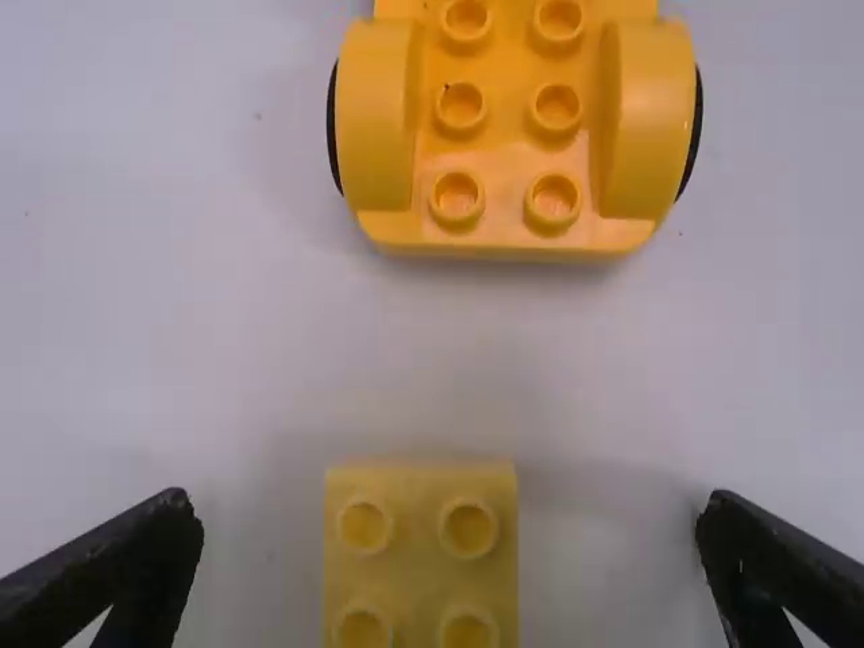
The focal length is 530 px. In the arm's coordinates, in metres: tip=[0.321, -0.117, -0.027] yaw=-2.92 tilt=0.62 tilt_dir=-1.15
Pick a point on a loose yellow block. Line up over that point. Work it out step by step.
Loose yellow block: at (423, 567)
Where the gripper would land: (446, 520)
Gap right in the image ≈ -0.002 m
Gap up in the image ≈ -0.005 m
Image right, in the arm's axes = (cos(yaw), sin(yaw)) = (cos(-2.92), sin(-2.92)) = (-0.976, -0.220)
Image up, in the arm's axes = (-sin(yaw), cos(yaw)) = (0.220, -0.976)
Move = gap right · image right + gap up · image up = -0.002 · (-0.976, -0.220) + (-0.005) · (0.220, -0.976) = (0.001, 0.005) m
New position = tip + move = (0.321, -0.117) + (0.001, 0.005) = (0.322, -0.112) m
Distance to move = √(0.001² + 0.005²) = 0.005 m
Lined up before moving (within 0.02 m)? 0.005 < 0.02, so yes
